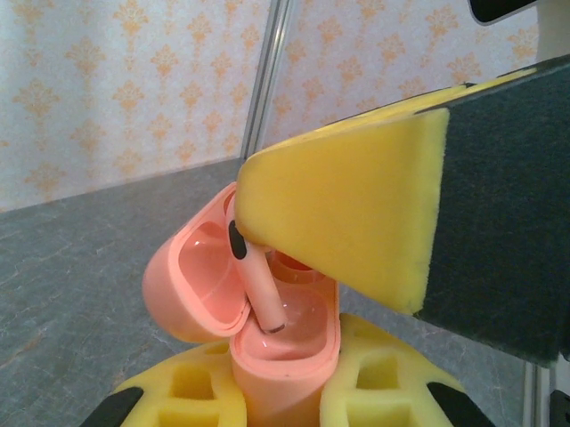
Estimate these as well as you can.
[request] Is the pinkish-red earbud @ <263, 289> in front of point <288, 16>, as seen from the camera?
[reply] yes
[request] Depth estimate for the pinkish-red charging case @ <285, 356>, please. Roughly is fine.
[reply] 7 cm
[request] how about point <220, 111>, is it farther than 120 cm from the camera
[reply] no
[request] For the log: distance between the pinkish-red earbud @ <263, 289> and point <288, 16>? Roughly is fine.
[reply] 84 cm
